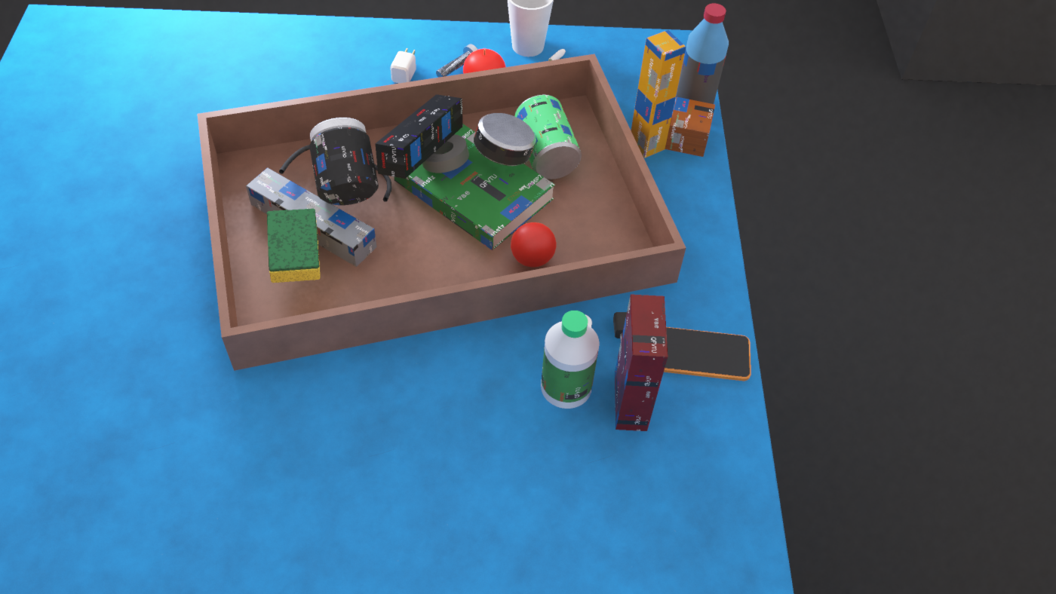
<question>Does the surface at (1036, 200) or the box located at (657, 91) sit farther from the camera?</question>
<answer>surface at (1036, 200)</answer>
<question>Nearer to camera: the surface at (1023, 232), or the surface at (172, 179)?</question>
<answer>surface at (172, 179)</answer>
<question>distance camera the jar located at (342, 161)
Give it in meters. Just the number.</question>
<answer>1.32</answer>
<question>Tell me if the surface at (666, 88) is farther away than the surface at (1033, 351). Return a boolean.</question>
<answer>False</answer>
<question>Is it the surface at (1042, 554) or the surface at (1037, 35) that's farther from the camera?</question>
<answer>surface at (1037, 35)</answer>
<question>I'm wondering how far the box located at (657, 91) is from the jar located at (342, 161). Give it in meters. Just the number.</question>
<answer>0.45</answer>
